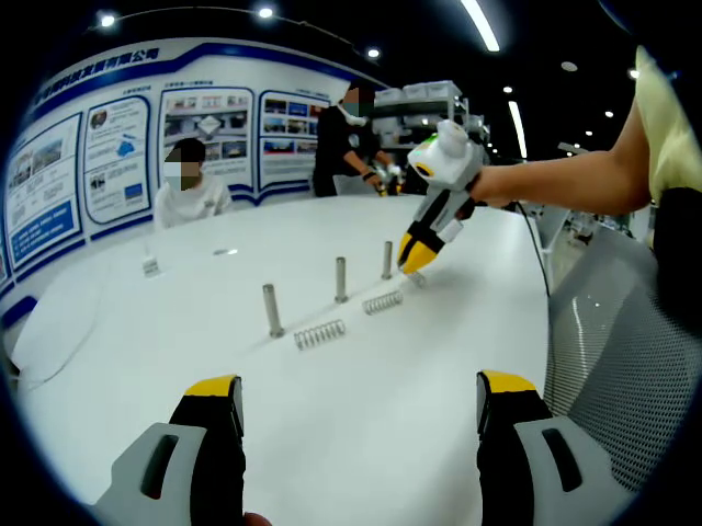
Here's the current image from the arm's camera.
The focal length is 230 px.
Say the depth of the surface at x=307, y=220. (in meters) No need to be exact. The surface at x=307, y=220 sits about 0.75m away.
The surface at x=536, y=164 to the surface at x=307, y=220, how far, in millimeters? They're about 667mm apart.
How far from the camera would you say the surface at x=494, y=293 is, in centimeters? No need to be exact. It's roughly 32cm from the lens.
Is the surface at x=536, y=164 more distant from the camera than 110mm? Yes
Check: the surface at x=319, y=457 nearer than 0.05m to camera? No
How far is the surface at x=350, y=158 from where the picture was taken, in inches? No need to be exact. Its depth is about 50in.
